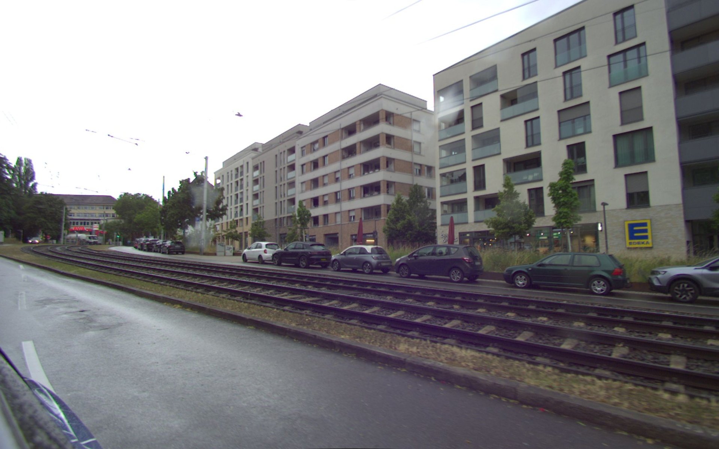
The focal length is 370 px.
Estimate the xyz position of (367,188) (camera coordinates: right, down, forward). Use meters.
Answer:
(1.81, -4.54, 49.47)

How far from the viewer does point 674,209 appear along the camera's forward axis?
23505mm

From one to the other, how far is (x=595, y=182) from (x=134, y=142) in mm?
29132

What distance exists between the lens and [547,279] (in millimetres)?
13622

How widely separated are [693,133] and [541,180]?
1004cm

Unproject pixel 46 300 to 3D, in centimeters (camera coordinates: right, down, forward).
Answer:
(-714, 174, 868)

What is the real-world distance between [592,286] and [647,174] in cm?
1732

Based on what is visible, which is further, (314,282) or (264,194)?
(264,194)

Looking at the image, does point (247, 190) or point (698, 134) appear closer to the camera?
point (698, 134)

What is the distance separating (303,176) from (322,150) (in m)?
6.51

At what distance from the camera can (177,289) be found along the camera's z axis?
32.8ft

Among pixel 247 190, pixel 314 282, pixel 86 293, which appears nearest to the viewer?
pixel 86 293

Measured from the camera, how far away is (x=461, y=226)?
35.9 m

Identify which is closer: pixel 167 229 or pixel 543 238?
pixel 167 229

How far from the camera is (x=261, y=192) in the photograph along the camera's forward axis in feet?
238

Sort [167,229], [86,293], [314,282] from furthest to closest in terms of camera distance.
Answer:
[167,229] > [314,282] > [86,293]

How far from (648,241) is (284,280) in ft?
79.5

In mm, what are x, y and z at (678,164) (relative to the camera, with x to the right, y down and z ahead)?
(20324, -3578, 23414)

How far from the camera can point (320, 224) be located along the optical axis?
182 feet

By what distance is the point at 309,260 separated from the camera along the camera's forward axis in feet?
73.3

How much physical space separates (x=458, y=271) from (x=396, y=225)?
16985mm

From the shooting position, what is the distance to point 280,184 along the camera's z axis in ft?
218

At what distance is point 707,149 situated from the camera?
2246cm
